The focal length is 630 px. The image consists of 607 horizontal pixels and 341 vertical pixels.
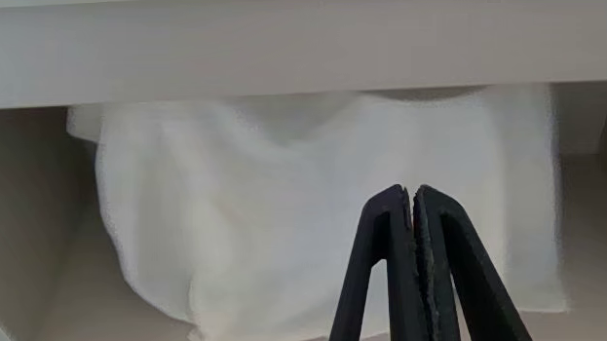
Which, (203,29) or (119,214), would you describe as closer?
(203,29)

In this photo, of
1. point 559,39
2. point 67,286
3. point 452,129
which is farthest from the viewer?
point 67,286

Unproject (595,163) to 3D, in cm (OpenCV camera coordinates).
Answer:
(44.7, -1.3, 93.8)

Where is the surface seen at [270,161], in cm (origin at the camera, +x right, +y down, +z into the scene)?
(-3.3, -0.9, 68.5)

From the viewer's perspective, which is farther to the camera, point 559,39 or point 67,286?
point 67,286

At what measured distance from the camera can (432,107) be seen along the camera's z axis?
2.067ft

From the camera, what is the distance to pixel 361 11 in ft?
1.497

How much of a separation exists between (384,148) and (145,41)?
10.89 inches

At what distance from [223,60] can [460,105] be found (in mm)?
254

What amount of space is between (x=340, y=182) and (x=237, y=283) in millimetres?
191

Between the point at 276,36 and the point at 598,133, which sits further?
the point at 598,133

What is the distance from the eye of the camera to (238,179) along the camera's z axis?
2.306 feet

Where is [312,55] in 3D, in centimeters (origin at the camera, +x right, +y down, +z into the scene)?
(0.8, -8.5, 48.4)

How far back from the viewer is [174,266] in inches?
30.92

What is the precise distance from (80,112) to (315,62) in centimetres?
36.6

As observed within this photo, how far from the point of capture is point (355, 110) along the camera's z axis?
0.647 metres

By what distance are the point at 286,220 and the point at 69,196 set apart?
1.319ft

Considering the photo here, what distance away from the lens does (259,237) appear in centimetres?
74.0

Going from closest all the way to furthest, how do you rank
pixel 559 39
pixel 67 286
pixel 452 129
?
pixel 559 39
pixel 452 129
pixel 67 286

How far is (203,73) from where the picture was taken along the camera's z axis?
49.9 cm

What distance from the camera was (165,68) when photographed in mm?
497

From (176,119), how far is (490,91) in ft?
1.031

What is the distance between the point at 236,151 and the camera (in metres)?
0.683
